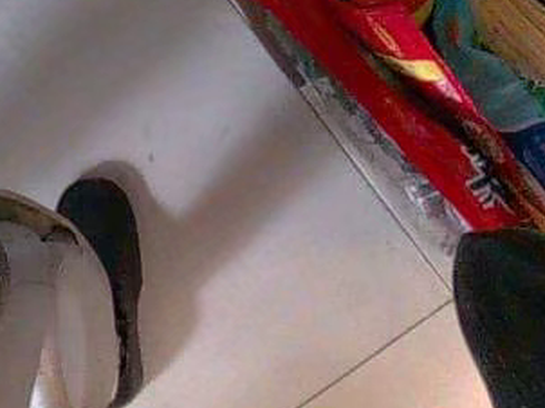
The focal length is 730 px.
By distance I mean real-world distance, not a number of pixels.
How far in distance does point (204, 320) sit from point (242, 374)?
6.1 centimetres

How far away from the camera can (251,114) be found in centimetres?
64.5

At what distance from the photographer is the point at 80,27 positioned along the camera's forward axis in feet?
2.031

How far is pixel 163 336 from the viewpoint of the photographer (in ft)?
2.190

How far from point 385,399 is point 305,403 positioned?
2.82 inches

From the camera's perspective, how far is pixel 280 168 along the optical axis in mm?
658

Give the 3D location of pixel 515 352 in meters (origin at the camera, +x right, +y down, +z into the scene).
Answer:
(0.028, 0.018, 0.093)

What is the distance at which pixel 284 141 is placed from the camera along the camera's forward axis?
2.154 feet

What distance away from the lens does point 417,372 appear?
688 mm

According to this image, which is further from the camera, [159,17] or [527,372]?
[159,17]

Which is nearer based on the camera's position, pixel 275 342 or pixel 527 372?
pixel 527 372

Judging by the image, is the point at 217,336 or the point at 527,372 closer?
the point at 527,372

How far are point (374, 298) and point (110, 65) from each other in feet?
1.021

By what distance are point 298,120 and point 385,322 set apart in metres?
0.197

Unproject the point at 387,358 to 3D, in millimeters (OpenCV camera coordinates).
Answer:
(100, 139, 686)

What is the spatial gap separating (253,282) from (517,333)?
0.578m

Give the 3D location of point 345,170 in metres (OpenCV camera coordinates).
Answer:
(0.062, -0.029, 0.660)

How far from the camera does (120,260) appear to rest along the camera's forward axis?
2.026 feet

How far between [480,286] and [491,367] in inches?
0.43

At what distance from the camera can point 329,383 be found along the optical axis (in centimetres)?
68.4

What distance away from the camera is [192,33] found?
629 mm
